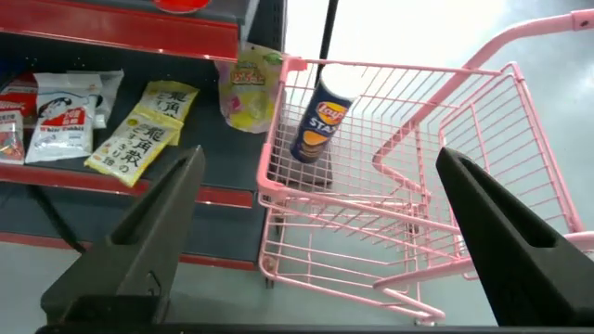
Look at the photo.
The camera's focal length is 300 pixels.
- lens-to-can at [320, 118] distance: 20 inches
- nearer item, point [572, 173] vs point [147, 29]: point [147, 29]
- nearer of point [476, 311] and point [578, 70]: point [476, 311]
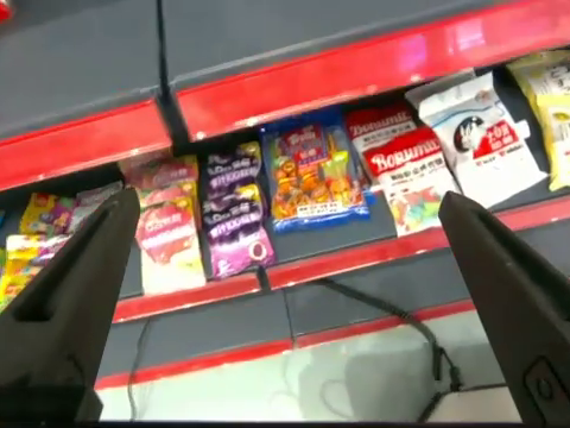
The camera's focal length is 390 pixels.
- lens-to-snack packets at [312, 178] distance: 26 inches
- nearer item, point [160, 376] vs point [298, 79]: point [298, 79]
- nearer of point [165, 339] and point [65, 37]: point [65, 37]
